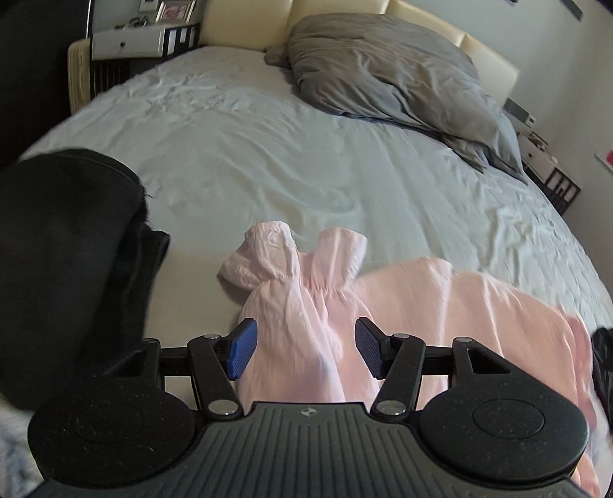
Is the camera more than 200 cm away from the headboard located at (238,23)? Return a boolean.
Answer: false
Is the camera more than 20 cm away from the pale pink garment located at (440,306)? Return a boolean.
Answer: true
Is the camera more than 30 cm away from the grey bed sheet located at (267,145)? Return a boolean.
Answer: true
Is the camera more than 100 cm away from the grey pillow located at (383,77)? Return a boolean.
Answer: false
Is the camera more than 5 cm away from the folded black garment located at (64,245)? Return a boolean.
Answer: true
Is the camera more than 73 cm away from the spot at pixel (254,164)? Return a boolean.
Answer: false
